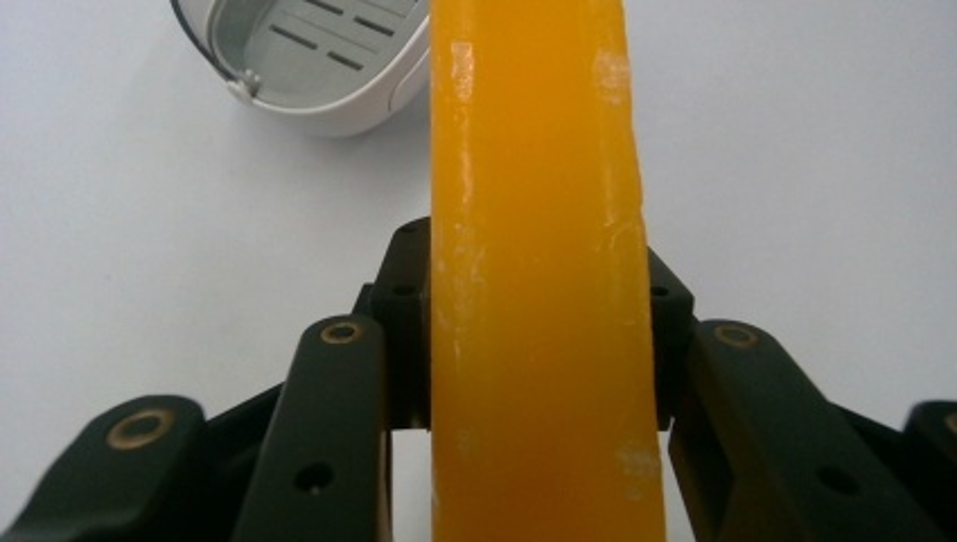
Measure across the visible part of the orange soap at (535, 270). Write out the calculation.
Real size ≈ 3.3 cm
Edges: (432, 270), (646, 270)
Size in the image = 646 - 432 = 214 px
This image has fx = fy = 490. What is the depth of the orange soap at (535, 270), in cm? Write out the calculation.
Depth = focal length · real size / size in the image = 490 · 3.3 / 214 = 7.6 cm
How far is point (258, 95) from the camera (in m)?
0.164
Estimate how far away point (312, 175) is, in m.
0.206
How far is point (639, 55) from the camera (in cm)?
21.4
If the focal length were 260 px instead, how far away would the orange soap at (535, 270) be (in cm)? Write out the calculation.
Depth = focal length · real size / size in the image = 260 · 3.3 / 214 = 4.0 cm
